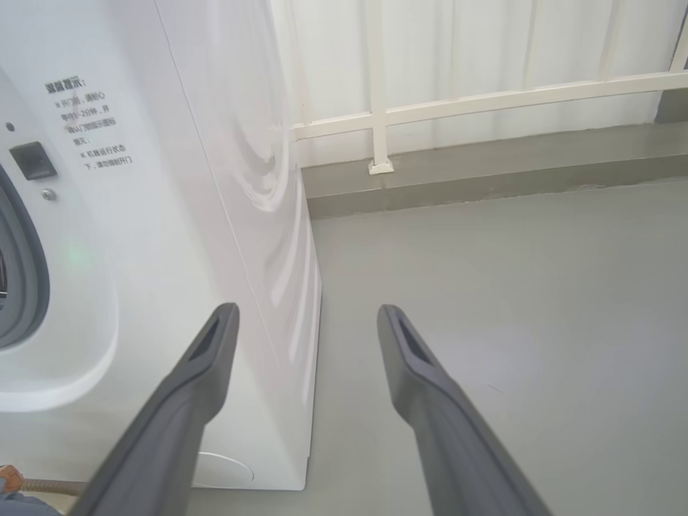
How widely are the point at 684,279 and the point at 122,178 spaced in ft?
3.106

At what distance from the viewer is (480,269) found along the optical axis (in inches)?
32.24

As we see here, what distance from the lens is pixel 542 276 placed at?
780 mm

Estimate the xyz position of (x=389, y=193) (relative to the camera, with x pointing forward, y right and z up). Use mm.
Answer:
(1077, 129, 187)

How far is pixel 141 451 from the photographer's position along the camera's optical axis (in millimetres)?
54

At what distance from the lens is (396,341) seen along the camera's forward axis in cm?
9.2

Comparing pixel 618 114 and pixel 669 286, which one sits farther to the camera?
pixel 618 114

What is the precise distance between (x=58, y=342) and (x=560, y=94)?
128.0cm

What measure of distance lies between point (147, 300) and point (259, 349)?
105 millimetres

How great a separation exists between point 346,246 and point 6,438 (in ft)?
2.581

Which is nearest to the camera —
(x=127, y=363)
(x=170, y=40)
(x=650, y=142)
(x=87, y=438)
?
(x=170, y=40)

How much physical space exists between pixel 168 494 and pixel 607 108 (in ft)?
4.876

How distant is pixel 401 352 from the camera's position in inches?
3.47

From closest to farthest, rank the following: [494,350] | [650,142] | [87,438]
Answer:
[87,438]
[494,350]
[650,142]

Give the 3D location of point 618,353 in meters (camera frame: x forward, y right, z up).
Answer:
(0.601, 0.441, -0.156)

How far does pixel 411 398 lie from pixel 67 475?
0.598 metres

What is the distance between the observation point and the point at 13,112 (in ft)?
0.613

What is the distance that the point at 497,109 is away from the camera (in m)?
1.100

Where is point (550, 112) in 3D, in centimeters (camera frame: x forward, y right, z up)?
(119.2, 63.1, 44.6)

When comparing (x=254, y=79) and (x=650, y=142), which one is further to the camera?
(x=650, y=142)

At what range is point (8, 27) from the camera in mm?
149

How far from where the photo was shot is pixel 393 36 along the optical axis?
1026 mm

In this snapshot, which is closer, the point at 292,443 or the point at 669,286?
the point at 292,443
